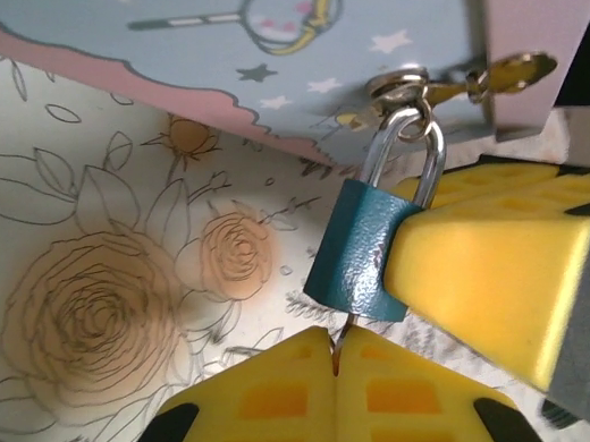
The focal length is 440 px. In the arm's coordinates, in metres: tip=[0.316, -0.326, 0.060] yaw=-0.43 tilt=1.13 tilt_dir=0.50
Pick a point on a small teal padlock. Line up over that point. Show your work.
Small teal padlock: pixel (344, 280)
Spot straight below the gripper: (212, 353)
Offset right in the image ≈ -0.012 m (as if seen from straight overhead; perspective puts the point's pixel right of the landing spot)
Offset up in the image ≈ 0.012 m
Image right, in the arm's axes = (cos(yaw), sin(yaw)) = (cos(-0.43), sin(-0.43)) = (0.909, -0.417)
Image up, in the arm's axes = (-sin(yaw), cos(yaw)) = (0.417, 0.909)
Move = offset right × image right + offset up × image up = -0.012 × (0.909, -0.417) + 0.012 × (0.417, 0.909) = (-0.006, 0.016) m
New position = tip + move = (0.316, -0.326) + (-0.006, 0.016) = (0.310, -0.310) m
Length of the move = √((-0.006)² + 0.016²) = 0.017 m
Lined up before the move (within 0.02 m)? 0.017 < 0.02, so yes
